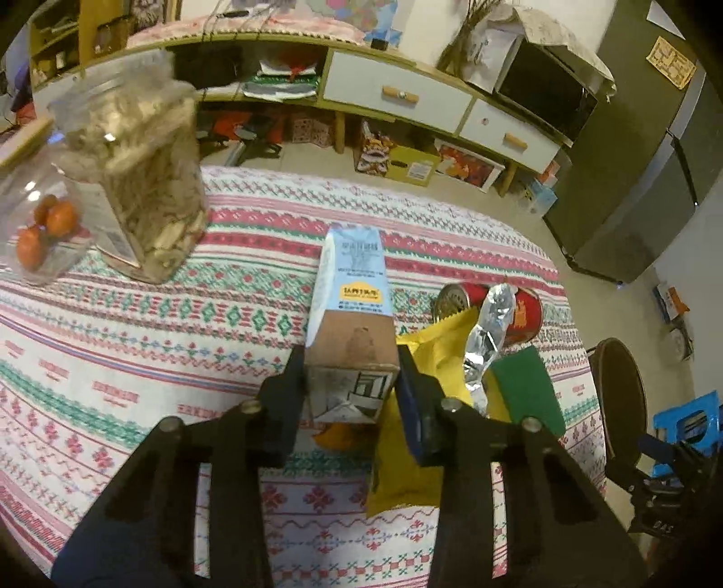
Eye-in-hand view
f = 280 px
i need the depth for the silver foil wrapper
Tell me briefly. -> The distance from the camera to the silver foil wrapper is 13.3 centimetres.
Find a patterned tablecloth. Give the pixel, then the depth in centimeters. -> (135, 344), 14.2 centimetres
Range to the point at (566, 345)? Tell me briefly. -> Seen from the camera, the point at (566, 345) lies at a depth of 24.9 centimetres.
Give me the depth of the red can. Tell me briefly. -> The distance between the lens and the red can is 18.3 centimetres.
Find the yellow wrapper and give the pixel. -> (401, 475)
